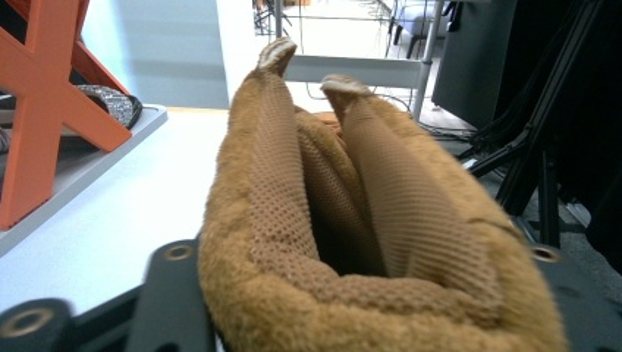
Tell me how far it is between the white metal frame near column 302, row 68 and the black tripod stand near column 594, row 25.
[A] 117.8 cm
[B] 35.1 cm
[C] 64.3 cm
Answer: A
